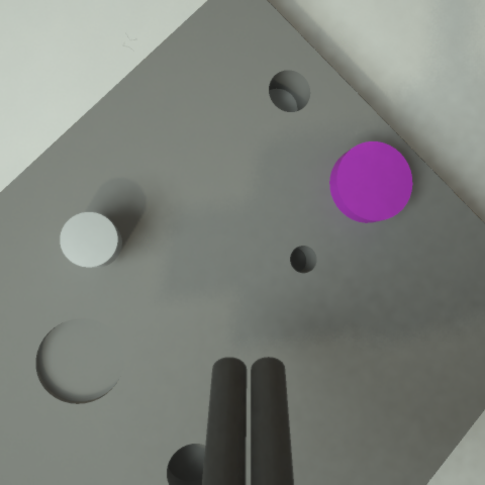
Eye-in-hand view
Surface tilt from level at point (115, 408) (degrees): 0°
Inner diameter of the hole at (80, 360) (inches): 1 in
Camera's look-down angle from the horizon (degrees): 81°
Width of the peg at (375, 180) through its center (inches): 1 in
